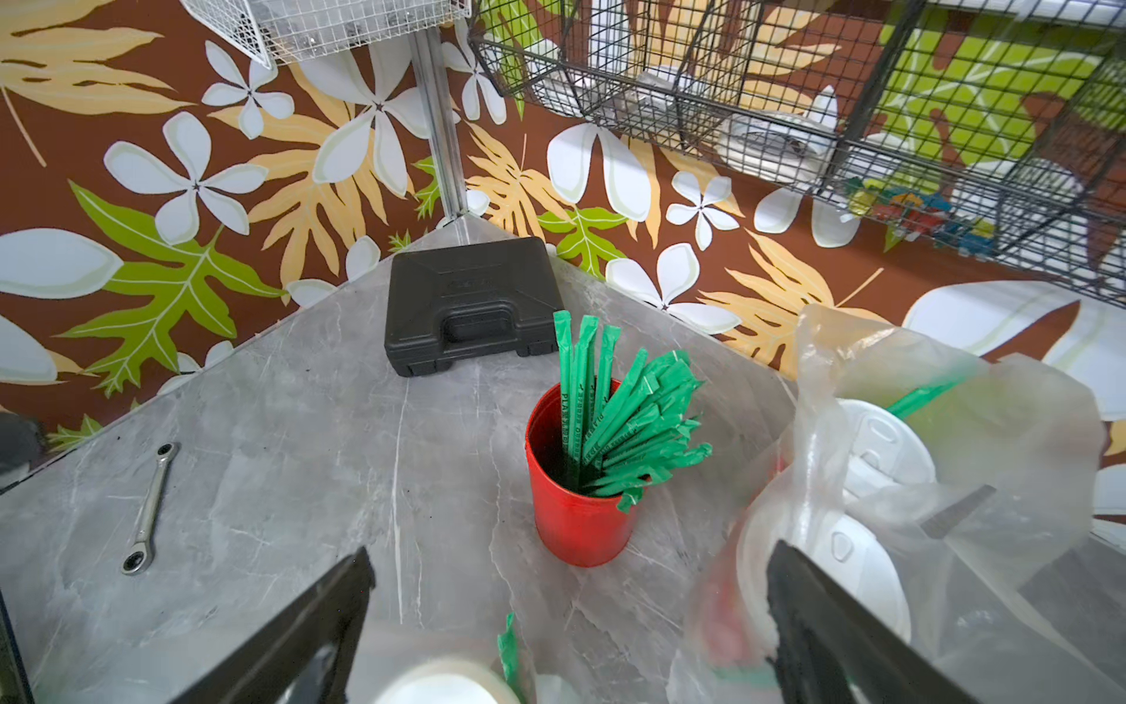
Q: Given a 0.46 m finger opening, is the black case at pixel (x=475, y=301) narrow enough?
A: Yes
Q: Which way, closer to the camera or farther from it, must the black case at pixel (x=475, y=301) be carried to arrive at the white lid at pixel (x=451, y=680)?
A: closer
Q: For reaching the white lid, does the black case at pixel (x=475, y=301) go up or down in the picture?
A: down
